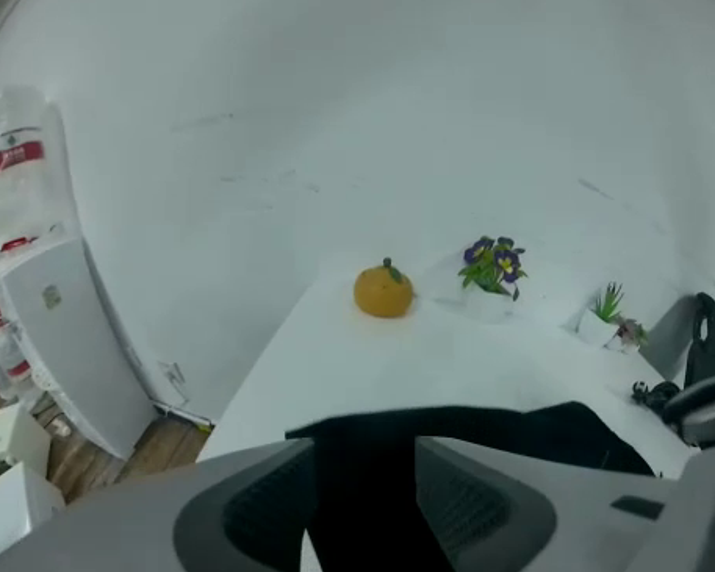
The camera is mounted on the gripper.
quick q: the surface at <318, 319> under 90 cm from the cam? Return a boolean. true
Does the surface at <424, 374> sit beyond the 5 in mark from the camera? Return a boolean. true
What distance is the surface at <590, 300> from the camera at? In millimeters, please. approximately 413 mm
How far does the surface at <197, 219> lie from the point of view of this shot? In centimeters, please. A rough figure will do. approximately 46 cm
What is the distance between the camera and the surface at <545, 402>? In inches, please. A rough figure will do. approximately 9 in
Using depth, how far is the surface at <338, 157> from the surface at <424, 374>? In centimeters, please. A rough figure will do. approximately 37 cm
